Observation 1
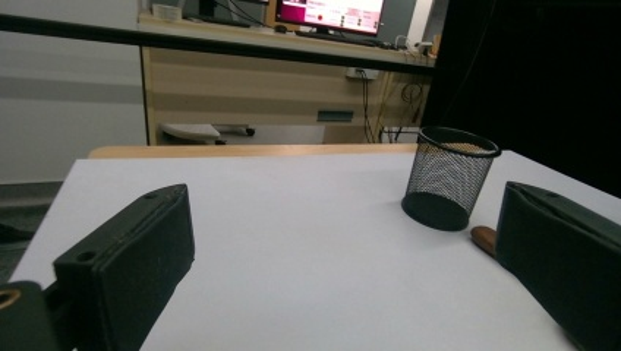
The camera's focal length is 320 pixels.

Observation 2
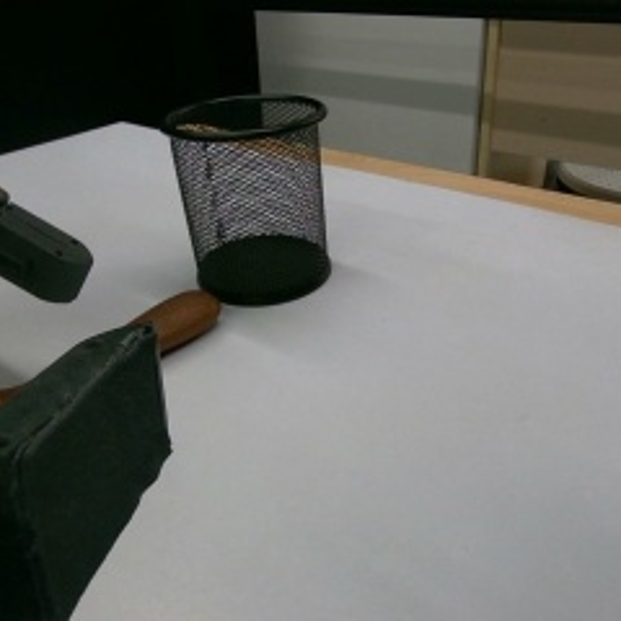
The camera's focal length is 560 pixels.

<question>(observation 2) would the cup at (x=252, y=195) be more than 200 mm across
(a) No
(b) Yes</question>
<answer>(a)</answer>
